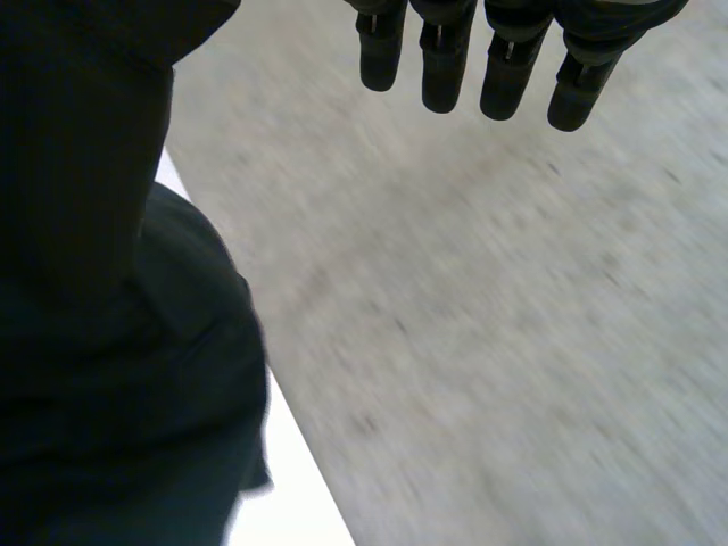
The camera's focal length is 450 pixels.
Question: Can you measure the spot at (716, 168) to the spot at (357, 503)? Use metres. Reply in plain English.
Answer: approx 0.540 m

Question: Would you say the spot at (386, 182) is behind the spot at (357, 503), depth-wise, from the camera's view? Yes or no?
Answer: Yes.

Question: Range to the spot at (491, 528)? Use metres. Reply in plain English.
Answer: It's roughly 0.452 m from the lens.

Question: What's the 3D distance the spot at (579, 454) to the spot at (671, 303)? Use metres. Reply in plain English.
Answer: Best guess: 0.184 m.

